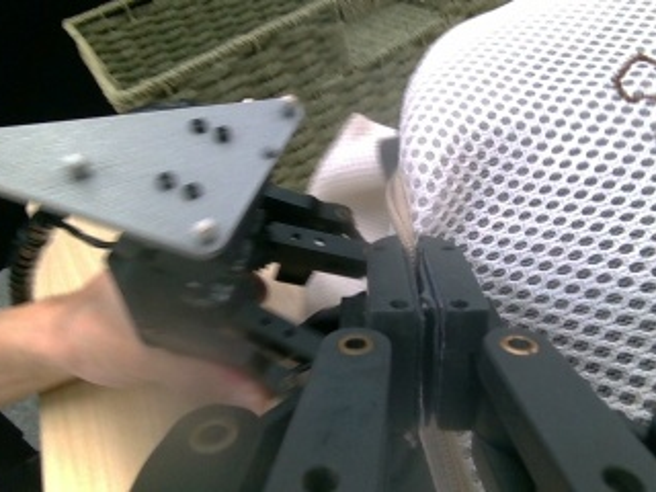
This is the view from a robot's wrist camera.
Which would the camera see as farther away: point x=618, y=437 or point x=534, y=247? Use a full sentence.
Out of point x=618, y=437 and point x=534, y=247, the one further from the camera is point x=534, y=247.
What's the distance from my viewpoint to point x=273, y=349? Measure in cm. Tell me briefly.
The camera sees point x=273, y=349 at a depth of 17.6 centimetres.
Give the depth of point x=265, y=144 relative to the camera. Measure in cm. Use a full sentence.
Seen from the camera, point x=265, y=144 lies at a depth of 13.4 centimetres.
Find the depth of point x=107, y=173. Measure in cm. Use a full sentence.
The distance between the camera and point x=107, y=173 comes out to 12.0 centimetres.
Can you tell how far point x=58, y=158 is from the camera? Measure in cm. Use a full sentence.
Seen from the camera, point x=58, y=158 lies at a depth of 11.8 centimetres.
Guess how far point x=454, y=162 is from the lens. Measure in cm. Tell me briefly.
The depth at point x=454, y=162 is 12.3 centimetres.
